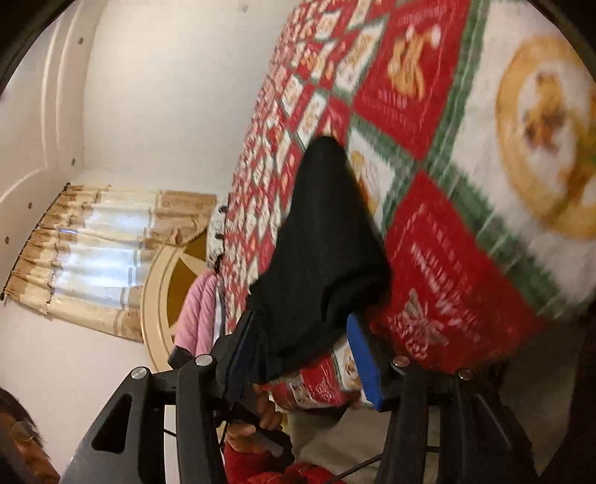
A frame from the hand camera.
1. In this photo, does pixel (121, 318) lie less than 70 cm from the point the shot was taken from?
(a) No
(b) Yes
(a)
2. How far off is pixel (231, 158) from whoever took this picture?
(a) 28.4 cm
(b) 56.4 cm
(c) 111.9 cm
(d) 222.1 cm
(d)
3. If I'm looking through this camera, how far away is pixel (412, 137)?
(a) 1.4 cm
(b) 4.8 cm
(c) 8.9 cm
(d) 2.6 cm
(c)
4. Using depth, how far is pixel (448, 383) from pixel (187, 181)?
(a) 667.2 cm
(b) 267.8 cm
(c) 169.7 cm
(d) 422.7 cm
(b)
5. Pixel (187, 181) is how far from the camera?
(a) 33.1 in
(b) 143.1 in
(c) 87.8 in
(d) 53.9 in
(c)
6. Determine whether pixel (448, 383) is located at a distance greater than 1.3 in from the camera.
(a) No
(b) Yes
(b)
